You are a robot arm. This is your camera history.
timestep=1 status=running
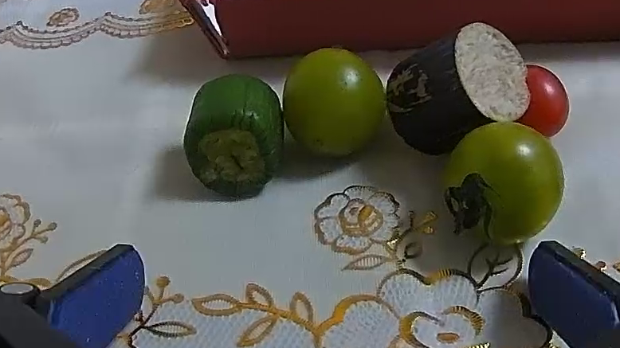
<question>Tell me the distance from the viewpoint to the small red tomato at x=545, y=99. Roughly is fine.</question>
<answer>The depth of the small red tomato at x=545, y=99 is 0.19 m.</answer>
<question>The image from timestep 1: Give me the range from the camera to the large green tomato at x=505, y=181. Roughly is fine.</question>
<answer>In camera coordinates, the large green tomato at x=505, y=181 has a depth of 0.15 m.</answer>
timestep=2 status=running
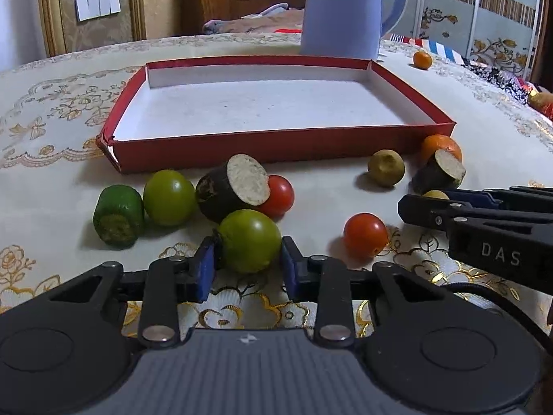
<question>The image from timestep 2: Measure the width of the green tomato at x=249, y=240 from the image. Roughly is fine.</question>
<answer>For the green tomato at x=249, y=240, the width is 0.03 m.</answer>
